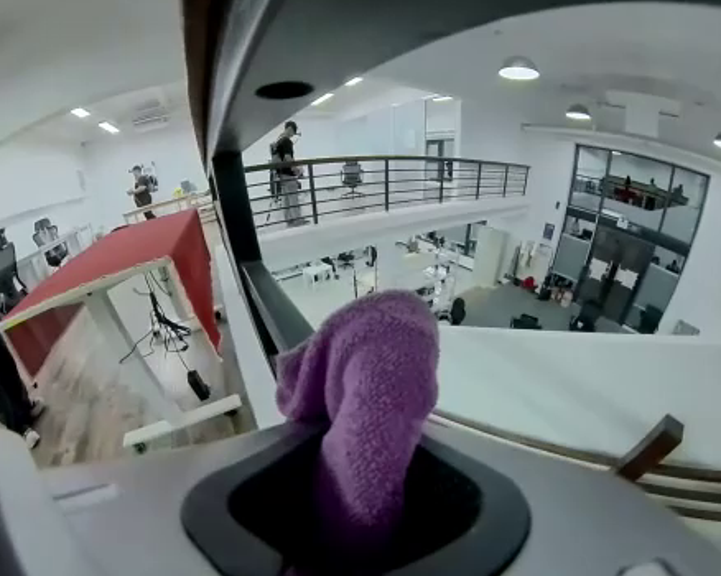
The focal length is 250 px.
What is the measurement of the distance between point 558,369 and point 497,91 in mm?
5466

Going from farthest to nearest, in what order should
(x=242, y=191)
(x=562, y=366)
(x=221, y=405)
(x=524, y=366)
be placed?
(x=524, y=366)
(x=562, y=366)
(x=221, y=405)
(x=242, y=191)

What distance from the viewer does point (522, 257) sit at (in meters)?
6.571

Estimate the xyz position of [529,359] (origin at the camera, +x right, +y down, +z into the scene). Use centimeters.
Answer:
(117.3, 49.1, 147.7)

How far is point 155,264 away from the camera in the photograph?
1.680 feet

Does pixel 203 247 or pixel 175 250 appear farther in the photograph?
pixel 203 247

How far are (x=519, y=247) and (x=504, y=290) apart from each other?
4.517ft

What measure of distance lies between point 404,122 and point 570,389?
239.89 inches

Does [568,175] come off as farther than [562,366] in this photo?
Yes

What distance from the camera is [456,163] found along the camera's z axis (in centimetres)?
462.4

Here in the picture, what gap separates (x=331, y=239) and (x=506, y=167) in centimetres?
488.5

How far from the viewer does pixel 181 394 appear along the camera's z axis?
3.496 ft

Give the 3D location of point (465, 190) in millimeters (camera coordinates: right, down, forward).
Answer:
(2284, -2166, 5007)

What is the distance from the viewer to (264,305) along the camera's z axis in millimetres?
234

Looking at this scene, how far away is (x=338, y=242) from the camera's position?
3445mm

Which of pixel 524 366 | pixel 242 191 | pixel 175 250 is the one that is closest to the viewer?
pixel 242 191

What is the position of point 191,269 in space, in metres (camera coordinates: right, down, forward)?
(-0.574, -0.068, 0.749)

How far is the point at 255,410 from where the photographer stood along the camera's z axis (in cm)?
92.4

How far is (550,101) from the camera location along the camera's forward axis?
4214 millimetres

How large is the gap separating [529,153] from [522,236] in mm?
2345

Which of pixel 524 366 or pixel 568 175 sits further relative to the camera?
pixel 568 175

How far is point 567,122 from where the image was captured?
13.814ft

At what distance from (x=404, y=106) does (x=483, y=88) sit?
193.4 cm
